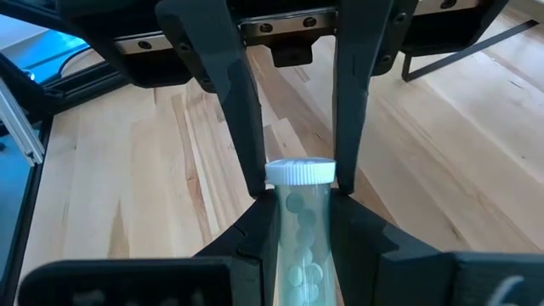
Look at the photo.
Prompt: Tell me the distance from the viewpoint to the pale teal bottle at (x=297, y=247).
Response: About 96 mm.

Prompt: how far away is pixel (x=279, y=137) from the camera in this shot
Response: It's roughly 346 mm from the lens.

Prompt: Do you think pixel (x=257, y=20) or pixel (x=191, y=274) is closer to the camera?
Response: Pixel (x=191, y=274) is the nearer one.

